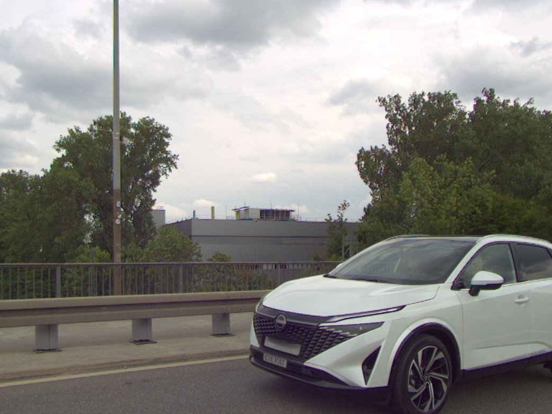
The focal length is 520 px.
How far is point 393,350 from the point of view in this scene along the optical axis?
472cm

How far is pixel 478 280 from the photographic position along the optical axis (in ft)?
17.7

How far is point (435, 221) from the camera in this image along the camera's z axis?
54272 mm

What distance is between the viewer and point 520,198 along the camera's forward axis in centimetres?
6505

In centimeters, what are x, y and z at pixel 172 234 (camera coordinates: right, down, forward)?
(-1239, 312, 6152)

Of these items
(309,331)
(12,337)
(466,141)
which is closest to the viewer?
(309,331)

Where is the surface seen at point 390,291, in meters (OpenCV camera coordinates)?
(1.05, 0.77, 5.04)

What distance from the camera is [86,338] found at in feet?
21.7

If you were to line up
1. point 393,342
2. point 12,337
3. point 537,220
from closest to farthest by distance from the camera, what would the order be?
point 393,342 < point 12,337 < point 537,220

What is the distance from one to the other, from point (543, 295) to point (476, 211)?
50.9 metres

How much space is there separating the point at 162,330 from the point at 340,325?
134 inches

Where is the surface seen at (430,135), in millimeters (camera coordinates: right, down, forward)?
(20763, -9224, 77172)

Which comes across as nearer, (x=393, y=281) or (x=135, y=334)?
(x=393, y=281)

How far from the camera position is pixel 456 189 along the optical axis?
199 ft

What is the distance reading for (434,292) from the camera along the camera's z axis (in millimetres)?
4957

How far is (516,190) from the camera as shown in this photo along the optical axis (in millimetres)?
68027

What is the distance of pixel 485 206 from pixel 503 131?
27.1 meters

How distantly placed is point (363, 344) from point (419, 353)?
0.46 m

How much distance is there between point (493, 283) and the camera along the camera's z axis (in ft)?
18.1

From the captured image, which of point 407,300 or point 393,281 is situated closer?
point 407,300

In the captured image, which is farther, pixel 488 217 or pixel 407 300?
pixel 488 217

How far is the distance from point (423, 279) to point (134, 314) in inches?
148

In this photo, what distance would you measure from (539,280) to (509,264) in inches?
26.7
